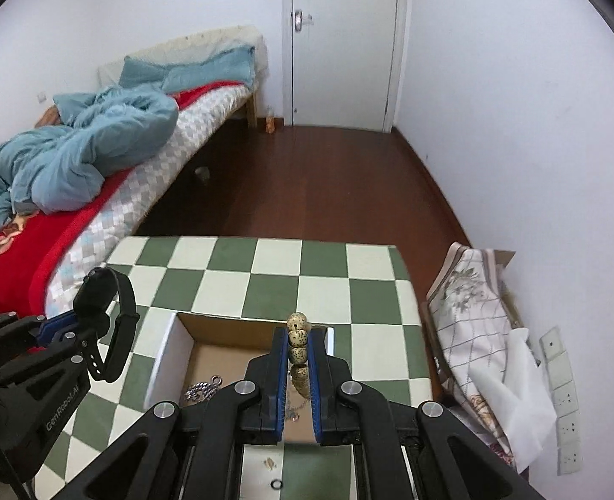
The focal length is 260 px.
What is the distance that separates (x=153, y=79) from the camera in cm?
156.5

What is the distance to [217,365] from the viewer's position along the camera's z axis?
29.5 cm

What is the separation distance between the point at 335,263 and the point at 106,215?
1.761 ft

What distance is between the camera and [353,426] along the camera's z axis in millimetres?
60

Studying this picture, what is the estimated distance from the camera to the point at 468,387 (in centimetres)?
48.4

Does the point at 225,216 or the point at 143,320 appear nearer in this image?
the point at 143,320

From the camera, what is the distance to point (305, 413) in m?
0.259

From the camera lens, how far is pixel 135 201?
0.566m

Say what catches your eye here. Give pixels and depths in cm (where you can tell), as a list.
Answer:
- open cardboard box (226, 324): 27.6 cm
- cloth bag (470, 320): 58.8 cm
- green-and-white checkered table (256, 273): 40.4 cm
- small black ring (276, 485)
- tan beaded bracelet (298, 341)
- blue quilt (77, 158)

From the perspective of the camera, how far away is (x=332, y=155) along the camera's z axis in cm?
171.5

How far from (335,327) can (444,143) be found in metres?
1.359

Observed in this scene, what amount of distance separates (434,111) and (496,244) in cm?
95.8

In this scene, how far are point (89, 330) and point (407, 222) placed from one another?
1304 mm

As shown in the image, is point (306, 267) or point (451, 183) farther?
point (451, 183)

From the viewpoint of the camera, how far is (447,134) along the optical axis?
1.197 m

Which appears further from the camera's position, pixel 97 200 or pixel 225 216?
pixel 225 216

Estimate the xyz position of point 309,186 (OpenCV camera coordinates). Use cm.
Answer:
(1.7, -35.1, 142.3)

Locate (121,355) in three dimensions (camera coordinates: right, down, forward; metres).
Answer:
(-0.122, 0.068, 0.131)
